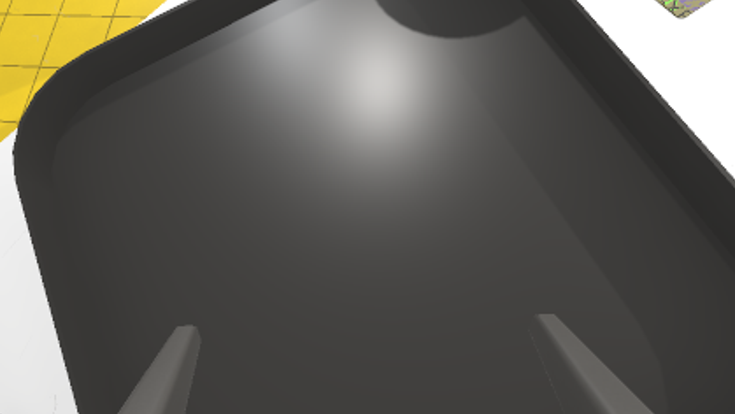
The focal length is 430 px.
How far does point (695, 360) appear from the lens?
0.173 m

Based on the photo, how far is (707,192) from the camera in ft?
0.607

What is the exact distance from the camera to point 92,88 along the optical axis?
0.745 ft

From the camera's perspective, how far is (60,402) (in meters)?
0.176

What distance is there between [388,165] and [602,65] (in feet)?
0.337

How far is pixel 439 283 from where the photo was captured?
0.187 meters

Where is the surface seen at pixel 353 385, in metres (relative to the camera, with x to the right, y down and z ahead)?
(-0.007, 0.075, 0.173)

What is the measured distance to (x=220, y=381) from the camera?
175 millimetres

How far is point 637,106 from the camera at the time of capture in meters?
0.199

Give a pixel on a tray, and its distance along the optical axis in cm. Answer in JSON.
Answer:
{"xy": [406, 225], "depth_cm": 19.7}

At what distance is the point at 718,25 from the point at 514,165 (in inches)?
4.81

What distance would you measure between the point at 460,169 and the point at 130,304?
0.546 ft

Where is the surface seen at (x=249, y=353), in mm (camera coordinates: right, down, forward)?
(-52, 65, 179)

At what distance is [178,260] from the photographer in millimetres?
195
